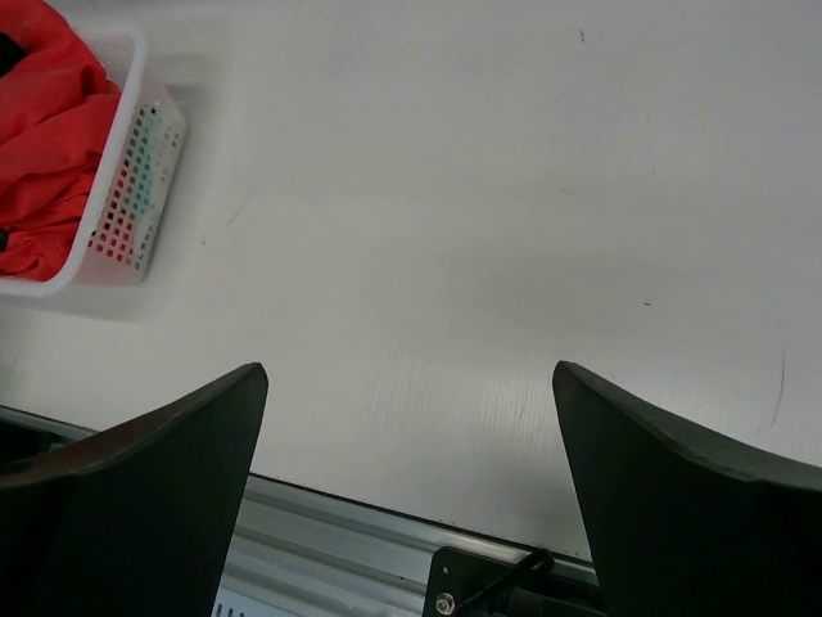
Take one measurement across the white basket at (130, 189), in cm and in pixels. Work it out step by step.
Actual size ≈ 22.6 cm
Edges: (69, 283), (147, 45)
Size in pixels = √((147 − 69)² + (283 − 45)²) = 250 px
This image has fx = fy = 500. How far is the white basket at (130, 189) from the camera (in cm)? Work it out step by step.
Distance = focal length × actual size / size in pixels = 500 × 22.6 / 250 = 45.2 cm
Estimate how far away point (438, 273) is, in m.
0.419
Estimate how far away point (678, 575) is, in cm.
8.1
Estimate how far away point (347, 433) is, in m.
0.411
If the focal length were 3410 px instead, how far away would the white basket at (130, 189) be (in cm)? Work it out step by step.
Distance = focal length × actual size / size in pixels = 3410 × 22.6 / 250 = 308.3 cm
